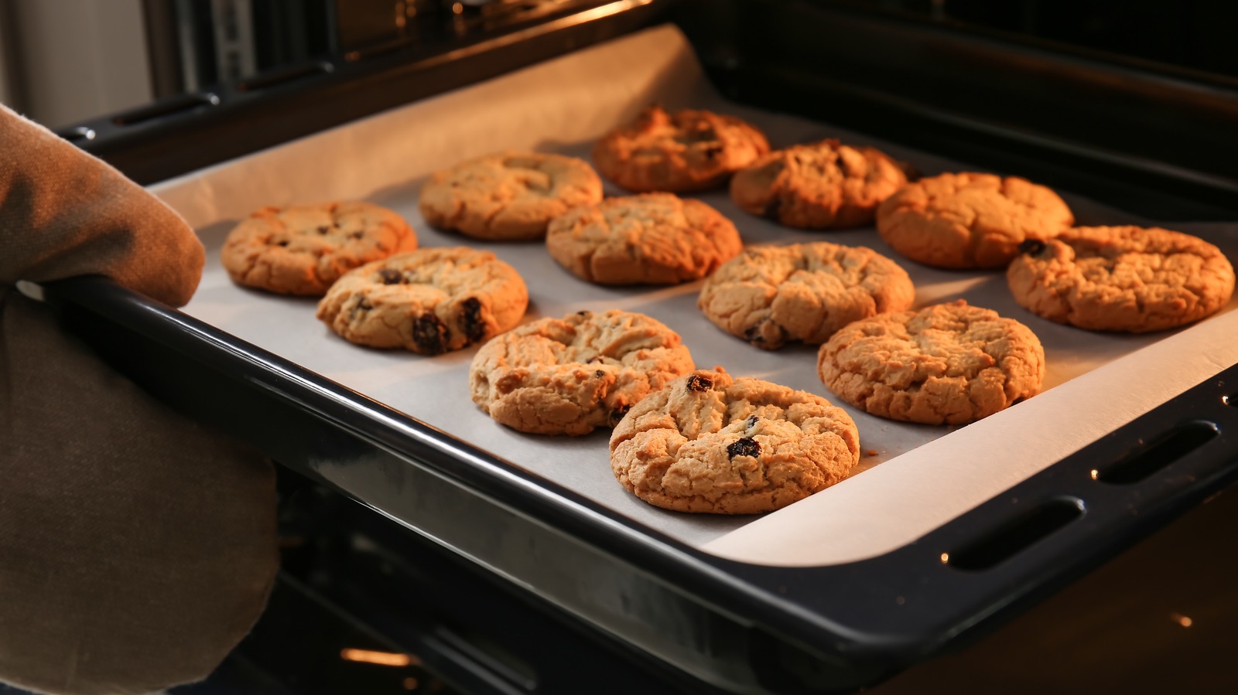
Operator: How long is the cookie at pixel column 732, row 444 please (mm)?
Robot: approx. 83mm
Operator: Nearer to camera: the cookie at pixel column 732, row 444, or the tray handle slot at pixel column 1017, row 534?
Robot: the tray handle slot
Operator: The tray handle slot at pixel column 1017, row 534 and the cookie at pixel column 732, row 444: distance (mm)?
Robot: approx. 122mm
